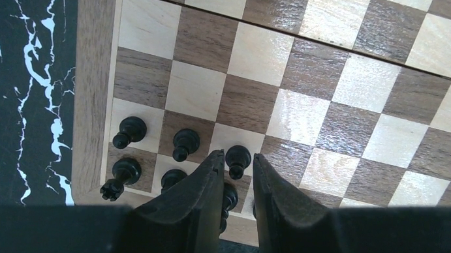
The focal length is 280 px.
(1) Tell me the sideways offset of the pawn at (x=132, y=133) relative to the end effector. (Unit: millimetres)
Solution: 60 mm to the left.
(2) Is the pawn at (x=132, y=133) still farther away than 30 mm along the line the tool tip is pointing? True or false?
Solution: False.
